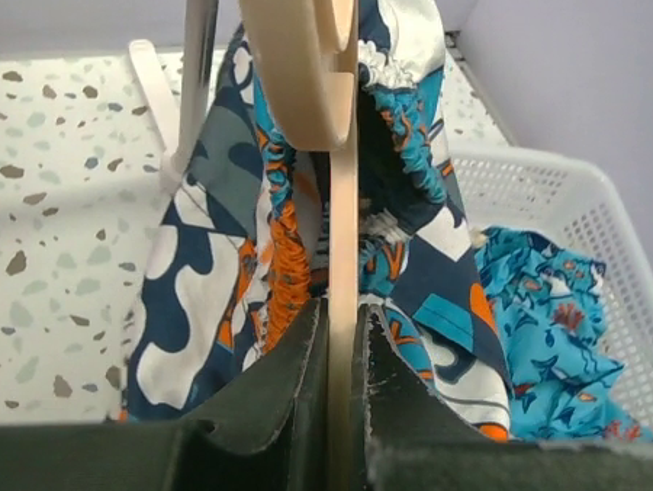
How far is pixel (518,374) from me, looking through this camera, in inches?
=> Approximately 21.9 inches.
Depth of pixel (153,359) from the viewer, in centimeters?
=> Approximately 21.6 centimeters.
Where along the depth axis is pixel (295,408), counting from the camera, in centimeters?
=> Approximately 8.2 centimeters.
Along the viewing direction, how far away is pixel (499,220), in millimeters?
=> Approximately 696 millimeters.
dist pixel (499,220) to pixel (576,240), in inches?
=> Approximately 3.8 inches.
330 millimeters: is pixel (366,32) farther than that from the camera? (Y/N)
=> N.
